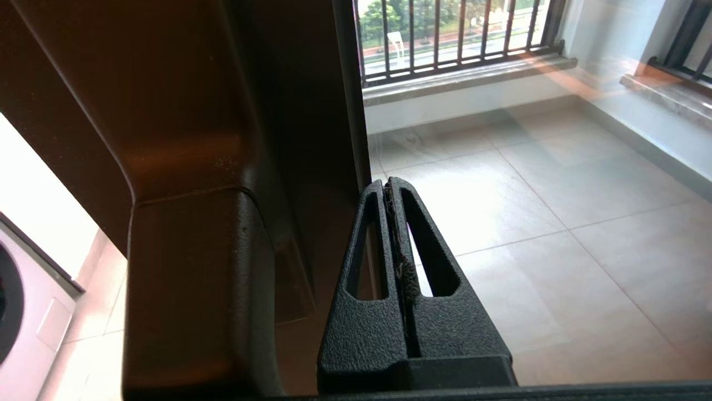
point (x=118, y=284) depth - 1330 millimetres
